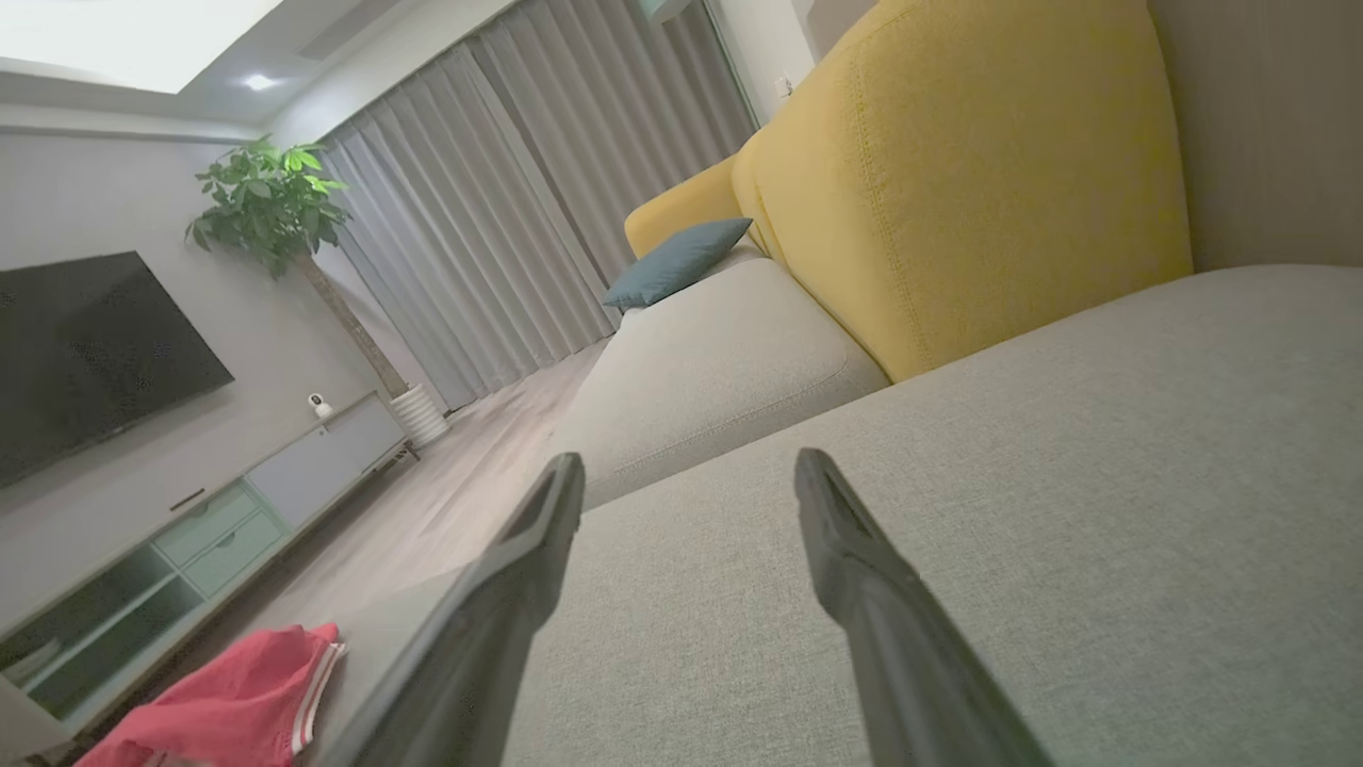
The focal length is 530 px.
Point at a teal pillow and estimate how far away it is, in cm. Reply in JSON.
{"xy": [703, 243], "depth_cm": 175.3}
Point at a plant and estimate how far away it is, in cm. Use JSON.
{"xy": [277, 216], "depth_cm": 288.1}
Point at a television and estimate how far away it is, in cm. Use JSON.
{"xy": [107, 358], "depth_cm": 209.3}
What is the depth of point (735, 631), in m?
0.287
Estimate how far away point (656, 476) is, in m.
0.692
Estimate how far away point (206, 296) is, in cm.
268.7
